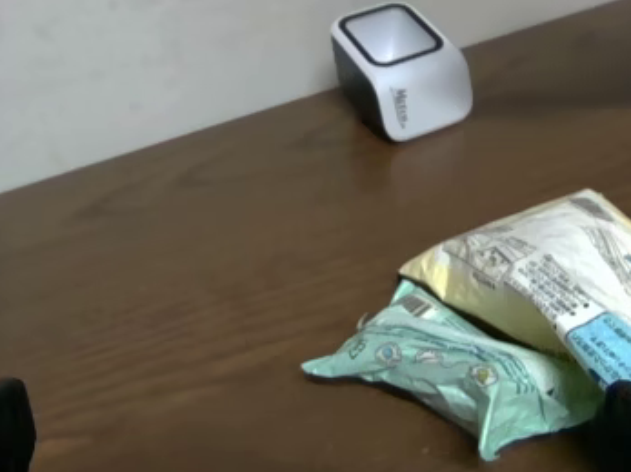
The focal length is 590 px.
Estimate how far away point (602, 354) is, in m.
0.212
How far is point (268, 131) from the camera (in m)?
0.567
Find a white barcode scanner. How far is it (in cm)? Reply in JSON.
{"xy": [402, 69], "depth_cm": 47.9}
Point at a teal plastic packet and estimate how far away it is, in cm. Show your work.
Location: (511, 393)
Edges: (361, 328), (567, 428)
Size in pixels = √((567 − 361)² + (428 − 328)²) = 229 px
Physical size ≈ 10.1 cm
Depth = focal length × physical size ÷ size in pixels = 590 × 10.1 ÷ 229 = 26.0 cm
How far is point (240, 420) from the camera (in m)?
0.294
